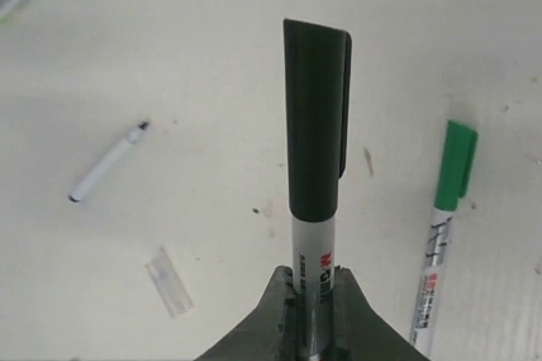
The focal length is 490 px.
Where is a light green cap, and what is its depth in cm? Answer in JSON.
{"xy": [462, 138], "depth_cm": 22.6}
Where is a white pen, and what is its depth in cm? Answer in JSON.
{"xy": [115, 153], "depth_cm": 31.8}
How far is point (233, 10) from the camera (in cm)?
27.2
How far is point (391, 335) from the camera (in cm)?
9.3
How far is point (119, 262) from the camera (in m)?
0.342
